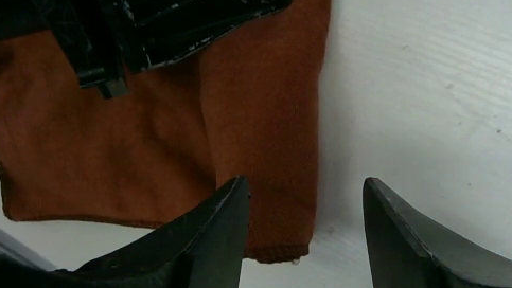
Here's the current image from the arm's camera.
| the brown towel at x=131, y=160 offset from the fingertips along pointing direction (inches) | 2.4 |
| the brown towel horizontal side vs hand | left |
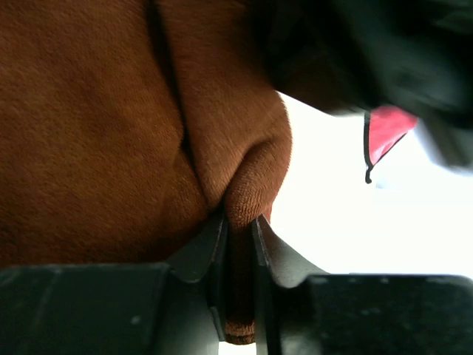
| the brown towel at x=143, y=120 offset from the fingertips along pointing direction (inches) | 0.3 |
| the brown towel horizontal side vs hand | left |
